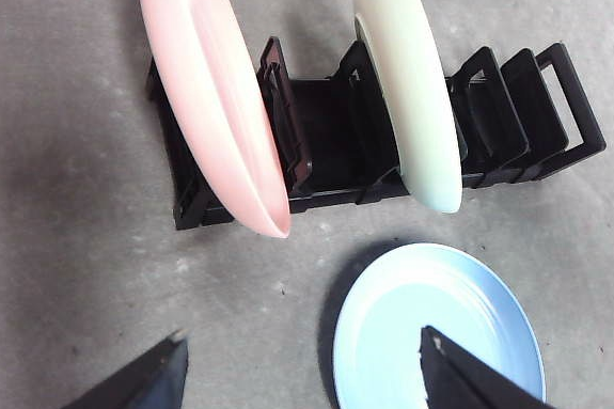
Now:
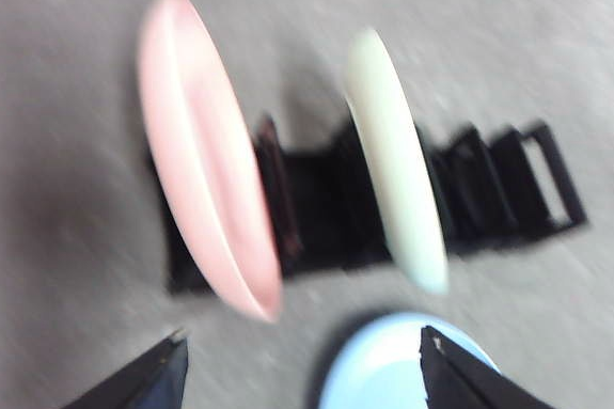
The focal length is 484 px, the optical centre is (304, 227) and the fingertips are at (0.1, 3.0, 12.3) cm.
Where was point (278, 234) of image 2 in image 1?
[286, 165]
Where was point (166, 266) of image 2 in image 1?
[174, 197]
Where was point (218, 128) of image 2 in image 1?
[220, 49]
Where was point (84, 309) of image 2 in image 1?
[93, 240]
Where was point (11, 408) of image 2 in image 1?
[23, 334]
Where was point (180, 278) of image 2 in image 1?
[190, 209]
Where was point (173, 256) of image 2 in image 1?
[181, 187]
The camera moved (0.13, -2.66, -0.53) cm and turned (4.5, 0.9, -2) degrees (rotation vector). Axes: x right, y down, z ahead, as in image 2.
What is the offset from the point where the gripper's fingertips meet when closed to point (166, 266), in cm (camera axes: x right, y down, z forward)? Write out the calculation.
Same point in image 1: (174, 197)
Lens distortion: small
Corrected for the turn = (174, 197) rotated by (-4.5, -0.9, 2) degrees = (167, 230)
Disparity in y = 230 − 266 = -36 px
Pixels from centre = 230 − 227 = 3 px
Depth = (focal length × move down − pixels from centre × move ahead) ÷ disparity = (484 × (-2.66) − 3 × (-0.53)) ÷ (-36) = (-1287.44 − (-1.59)) ÷ (-36) = -1285.85 ÷ (-36) = 35.7 cm
Right of the camera = (x − centre x) × depth ÷ focal length = (166 − 304) × 35.7 ÷ 484 = -10.2 cm
Down from the camera = (y − centre y) × depth ÷ focal length = (266 − 227) × 35.7 ÷ 484 = 2.9 cm
From the fingertips = (right, down, depth) − fingertips = (-10.2, 2.9, 35.7) − (0.1, 3.0, 12.3) = (-10.3, -0.1, 23.4) cm
If I closed now, would that point be between the fingertips? no
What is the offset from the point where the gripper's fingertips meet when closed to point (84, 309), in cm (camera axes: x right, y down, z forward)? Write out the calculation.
Same point in image 1: (93, 240)
Lens distortion: small
Corrected for the turn = (93, 240) rotated by (-4.5, -0.9, 2) degrees = (82, 271)
Disparity in y = 271 − 309 = -38 px
Pixels from centre = 271 − 227 = 44 px
Depth = (focal length × move down − pixels from centre × move ahead) ÷ disparity = (484 × (-2.66) − 44 × (-0.53)) ÷ (-38) = (-1287.44 − (-23.32)) ÷ (-38) = -1264.12 ÷ (-38) = 33.3 cm
Right of the camera = (x − centre x) × depth ÷ focal length = (84 − 304) × 33.3 ÷ 484 = -15.1 cm
Down from the camera = (y − centre y) × depth ÷ focal length = (309 − 227) × 33.3 ÷ 484 = 5.6 cm
From the fingertips = (right, down, depth) − fingertips = (-15.1, 5.6, 33.3) − (0.1, 3.0, 12.3) = (-15.2, 2.6, 21.0) cm
If I closed now, would that point be between the fingertips? no
